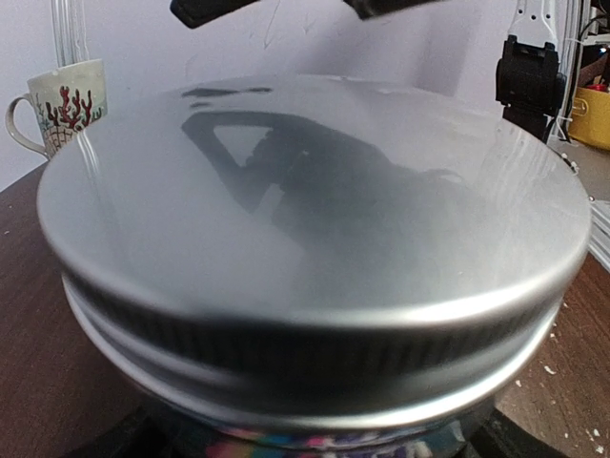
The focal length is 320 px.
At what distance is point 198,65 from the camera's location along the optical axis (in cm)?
50.1

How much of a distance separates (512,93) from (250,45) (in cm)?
42.4

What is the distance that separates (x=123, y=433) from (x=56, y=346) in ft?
0.375

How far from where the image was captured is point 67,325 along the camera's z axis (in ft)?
0.458

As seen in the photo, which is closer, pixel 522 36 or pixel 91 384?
pixel 91 384

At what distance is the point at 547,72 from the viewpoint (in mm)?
263

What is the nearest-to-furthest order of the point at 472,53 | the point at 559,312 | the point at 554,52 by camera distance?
the point at 559,312
the point at 554,52
the point at 472,53

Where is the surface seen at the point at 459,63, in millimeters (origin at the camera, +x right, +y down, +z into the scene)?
(272, -325, 492)

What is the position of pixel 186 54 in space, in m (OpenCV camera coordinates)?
(-0.231, -0.334, 0.488)

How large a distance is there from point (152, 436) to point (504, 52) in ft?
1.454

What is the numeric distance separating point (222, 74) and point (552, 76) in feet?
1.685

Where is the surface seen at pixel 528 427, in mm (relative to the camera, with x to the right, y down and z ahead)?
(88, 77, 95)

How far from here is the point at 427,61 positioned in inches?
19.52

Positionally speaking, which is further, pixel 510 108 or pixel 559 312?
pixel 510 108

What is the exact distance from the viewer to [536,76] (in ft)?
0.903

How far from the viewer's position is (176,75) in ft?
1.667

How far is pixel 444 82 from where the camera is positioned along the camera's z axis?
0.515m

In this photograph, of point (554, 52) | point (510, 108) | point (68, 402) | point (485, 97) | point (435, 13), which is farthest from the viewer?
point (485, 97)

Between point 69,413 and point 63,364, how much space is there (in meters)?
0.031

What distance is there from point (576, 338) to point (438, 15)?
55.7 centimetres

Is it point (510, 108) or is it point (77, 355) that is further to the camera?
point (510, 108)

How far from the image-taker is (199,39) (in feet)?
1.554

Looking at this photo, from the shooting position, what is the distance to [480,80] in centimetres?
50.8
